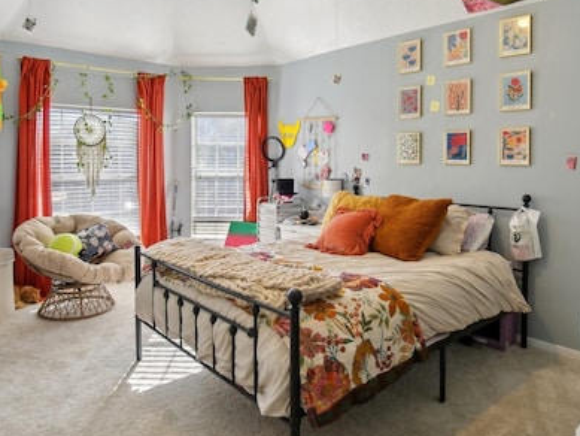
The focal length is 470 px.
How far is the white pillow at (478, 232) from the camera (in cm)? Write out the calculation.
Endpoints: (482, 212), (472, 251)
True size ~ 30.0 cm
Apparent size = sqrt((482 - 472)**2 + (251 - 212)**2) = 40 px
Distance from the camera = focal length * true size / apparent size = 470 * 30.0 / 40 = 352.5 cm
